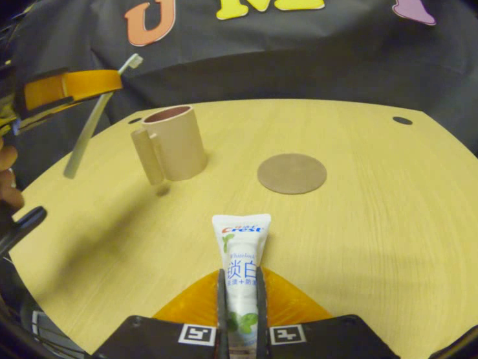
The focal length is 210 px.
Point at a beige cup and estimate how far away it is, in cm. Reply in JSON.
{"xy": [171, 143], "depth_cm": 25.7}
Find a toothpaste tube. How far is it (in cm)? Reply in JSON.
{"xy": [240, 246], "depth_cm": 14.5}
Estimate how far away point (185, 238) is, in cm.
20.7
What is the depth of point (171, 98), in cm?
75.7
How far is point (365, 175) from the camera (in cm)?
25.2
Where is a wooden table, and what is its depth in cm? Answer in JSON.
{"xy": [412, 214], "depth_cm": 18.1}
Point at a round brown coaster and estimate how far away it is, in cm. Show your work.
Pixel: (292, 173)
Edges: (257, 174), (326, 174)
Apparent span = 326 - 257 = 69 px
True span ≈ 9.6 cm
Depth = focal length · true span / apparent span = 210 · 9.6 / 69 = 29.2 cm
